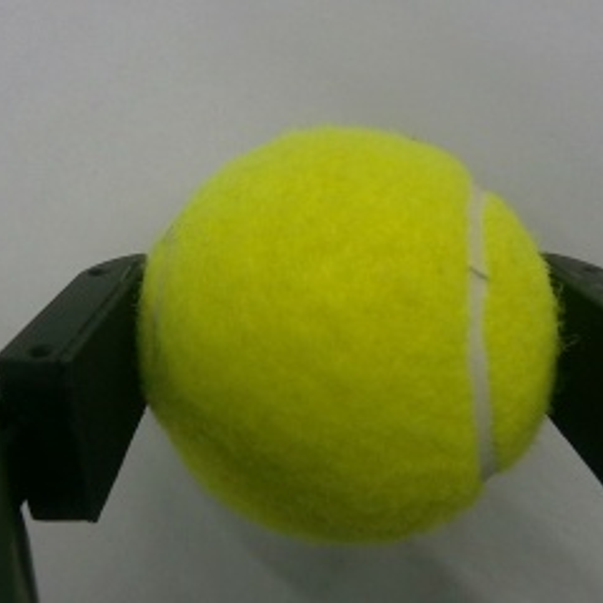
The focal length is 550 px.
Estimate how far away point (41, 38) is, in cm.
14.2
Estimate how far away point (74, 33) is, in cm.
14.2
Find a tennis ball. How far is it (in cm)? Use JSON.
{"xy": [347, 317], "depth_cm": 6.6}
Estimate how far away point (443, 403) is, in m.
0.067
